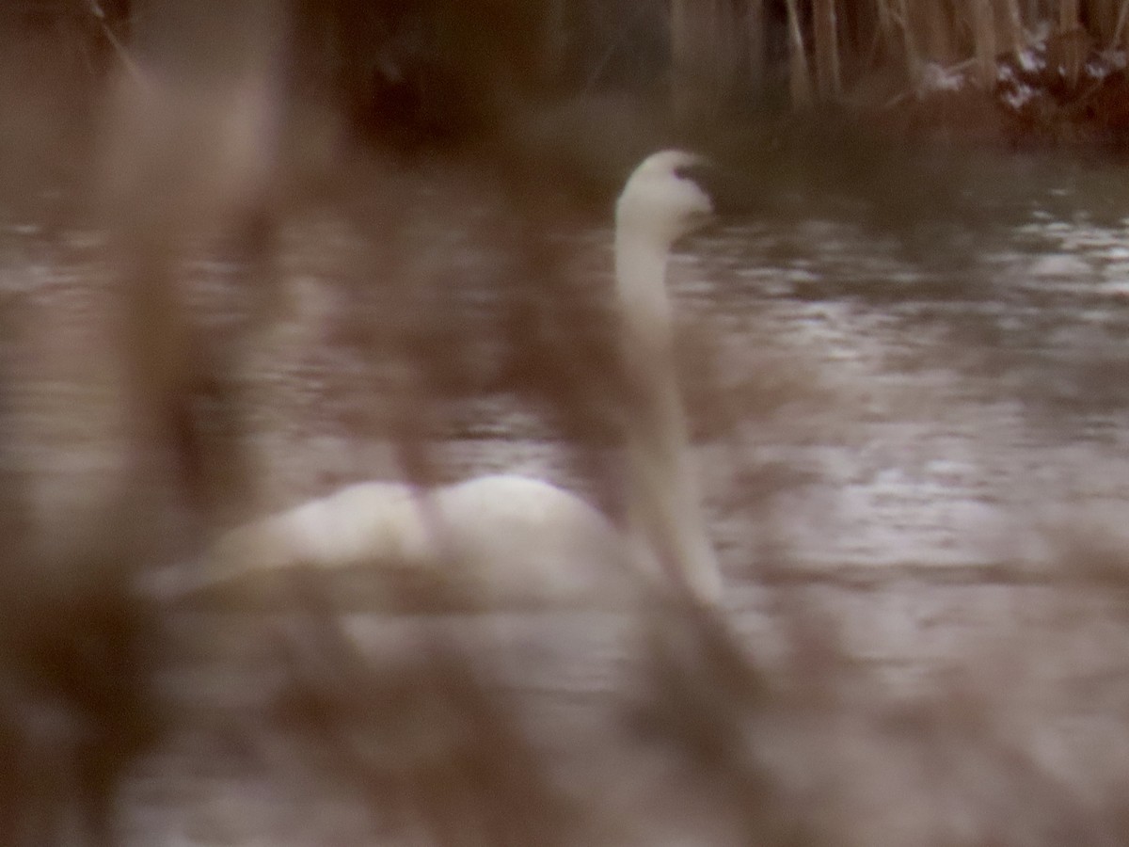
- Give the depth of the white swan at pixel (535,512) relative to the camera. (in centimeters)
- 335.9 centimeters
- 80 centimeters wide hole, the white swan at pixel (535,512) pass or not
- Yes
